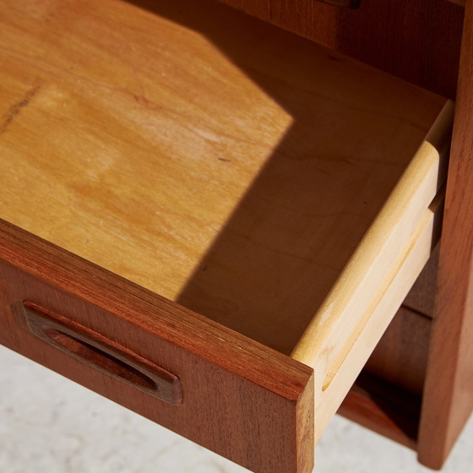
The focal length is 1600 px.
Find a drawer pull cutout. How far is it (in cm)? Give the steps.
Position in the image: (103, 355)
Edges: (25, 312), (181, 395)
Size in pixels = sqrt((181 - 25)^2 + (395 - 312)^2) = 177 px
Actual size ≈ 10.5 cm
Distance from the camera = focal length * actual size / size in pixels = 1600 * 10.5 / 177 = 94.9 cm
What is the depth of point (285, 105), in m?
1.10
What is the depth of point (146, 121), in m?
1.10
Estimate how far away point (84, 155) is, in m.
1.08
